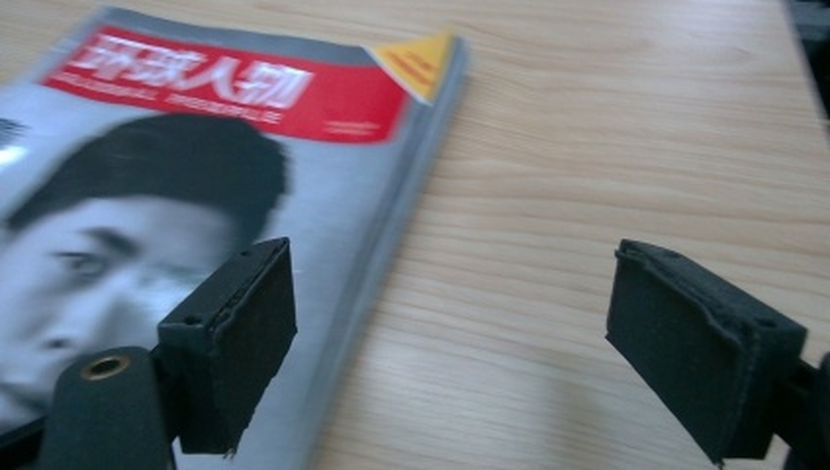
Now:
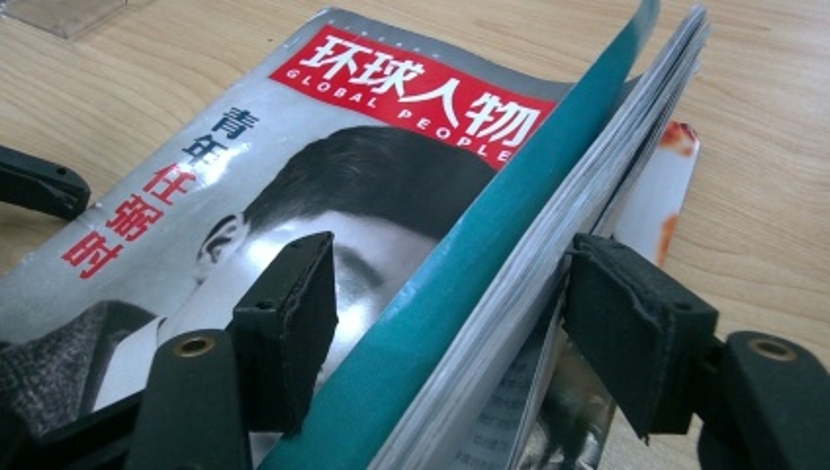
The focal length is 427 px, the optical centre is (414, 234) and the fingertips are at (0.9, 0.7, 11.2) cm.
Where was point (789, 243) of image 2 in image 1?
[519, 141]
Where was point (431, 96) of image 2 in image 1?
[208, 79]
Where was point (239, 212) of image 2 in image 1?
[4, 220]
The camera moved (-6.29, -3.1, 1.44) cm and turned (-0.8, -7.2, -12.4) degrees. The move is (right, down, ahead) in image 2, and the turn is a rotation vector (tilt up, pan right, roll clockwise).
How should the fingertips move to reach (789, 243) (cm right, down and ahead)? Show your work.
In image 1: (519, 141)
Lens distortion: small
Corrected for the turn = (519, 141) rotated by (0.8, 7.2, 12.4) degrees = (597, 162)
Disparity in x = 597 − 789 = -192 px
Pixels from centre = 597 − 414 = 183 px
Depth = (focal length × move right − pixels from centre × move ahead) ÷ disparity = (427 × (-6.29) − 183 × 1.44) ÷ (-192) = (-2685.83 − 263.52) ÷ (-192) = -2949.35 ÷ (-192) = 15.4 cm
Right of the camera ≈ 13.7 cm
Down from the camera ≈ 0.3 cm
From the fingertips = (right, down, depth) − fingertips = (13.7, 0.3, 15.4) − (0.9, 0.7, 11.2) = (12.8, -0.4, 4.2) cm
Between the fingers? no
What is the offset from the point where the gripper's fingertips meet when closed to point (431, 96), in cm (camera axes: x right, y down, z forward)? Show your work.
In image 1: (208, 79)
Lens distortion: small
Corrected for the turn = (208, 79) rotated by (0.8, 7.2, 12.4) degrees = (306, 46)
Disparity in x = 306 − 431 = -125 px
Pixels from centre = 306 − 414 = -108 px
Depth = (focal length × move right − pixels from centre × move ahead) ÷ disparity = (427 × (-6.29) − (-108) × 1.44) ÷ (-125) = (-2685.83 − (-155.52)) ÷ (-125) = -2530.31 ÷ (-125) = 20.2 cm
Right of the camera = (x − centre x) × depth ÷ focal length = (431 − 414) × 20.2 ÷ 427 = 0.8 cm
Down from the camera = (y − centre y) × depth ÷ focal length = (96 − 234) × 20.2 ÷ 427 = -6.5 cm
From the fingertips = (right, down, depth) − fingertips = (0.8, -6.5, 20.2) − (0.9, 0.7, 11.2) = (-0.1, -7.2, 9.0) cm
Between the fingers? no
